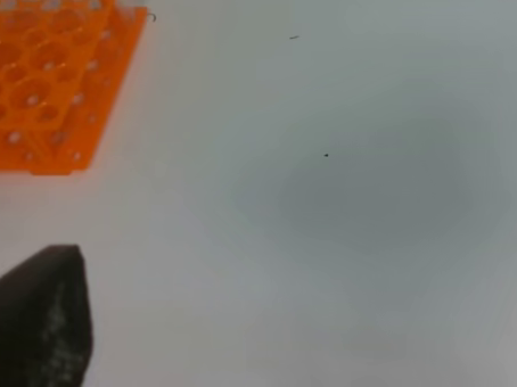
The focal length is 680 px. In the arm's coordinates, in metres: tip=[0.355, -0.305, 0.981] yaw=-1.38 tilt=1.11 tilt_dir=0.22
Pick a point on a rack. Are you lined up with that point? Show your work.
Rack: at (33, 84)
Where the gripper would land if lowered vertically: below the picture
Offset right in the picture ~ -0.218 m
Offset up in the picture ~ 0.273 m
Picture right, in the arm's axes = (cos(yaw), sin(yaw)) = (cos(-1.38), sin(-1.38)) = (0.190, -0.982)
Picture up, in the arm's axes = (-sin(yaw), cos(yaw)) = (0.982, 0.190)
Move = offset right * picture right + offset up * picture up = -0.218 * (0.190, -0.982) + 0.273 * (0.982, 0.190) = (0.227, 0.266) m
New position = tip + move = (0.355, -0.305) + (0.227, 0.266) = (0.582, -0.039) m
Length of the move = sqrt(0.227**2 + 0.266**2) = 0.350 m
Lined up (within 0.02 m)? 0.350 >= 0.02, so no
